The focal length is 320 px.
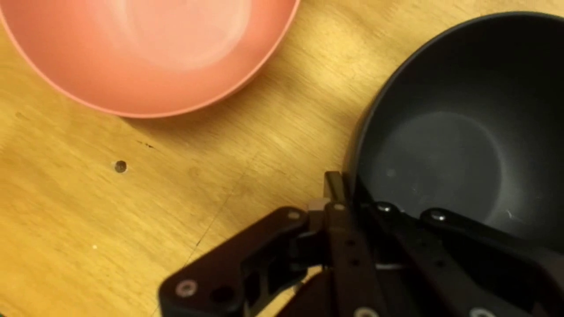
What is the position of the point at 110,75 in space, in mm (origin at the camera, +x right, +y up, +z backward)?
(-110, 54, -206)

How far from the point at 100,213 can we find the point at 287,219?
0.192m

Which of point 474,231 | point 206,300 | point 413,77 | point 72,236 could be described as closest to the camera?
point 206,300

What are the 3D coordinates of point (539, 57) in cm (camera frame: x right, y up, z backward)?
(13.1, 5.3, -16.7)

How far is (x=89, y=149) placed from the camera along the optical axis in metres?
0.243

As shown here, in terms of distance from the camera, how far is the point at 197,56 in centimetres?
22.7

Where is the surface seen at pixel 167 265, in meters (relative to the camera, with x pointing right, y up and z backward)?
(-0.088, -0.080, -0.245)

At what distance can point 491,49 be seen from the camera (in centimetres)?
16.8

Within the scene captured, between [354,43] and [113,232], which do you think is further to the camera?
[113,232]

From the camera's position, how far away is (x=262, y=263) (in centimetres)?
10.2

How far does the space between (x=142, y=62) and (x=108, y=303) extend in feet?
0.606

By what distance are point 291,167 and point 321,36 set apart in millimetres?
94

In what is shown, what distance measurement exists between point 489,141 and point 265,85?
0.499ft

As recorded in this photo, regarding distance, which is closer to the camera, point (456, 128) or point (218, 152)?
point (456, 128)

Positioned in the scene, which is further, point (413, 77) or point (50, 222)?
point (50, 222)

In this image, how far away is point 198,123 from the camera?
0.237 metres

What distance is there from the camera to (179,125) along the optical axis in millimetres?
238

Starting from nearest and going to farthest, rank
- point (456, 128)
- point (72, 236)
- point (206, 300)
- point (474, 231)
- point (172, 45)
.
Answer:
point (206, 300) → point (474, 231) → point (456, 128) → point (172, 45) → point (72, 236)

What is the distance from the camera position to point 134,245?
0.806 ft

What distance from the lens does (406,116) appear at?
20.3cm

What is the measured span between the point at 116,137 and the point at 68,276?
11.6cm

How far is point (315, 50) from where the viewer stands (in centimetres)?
22.7

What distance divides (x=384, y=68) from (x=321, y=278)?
0.176m
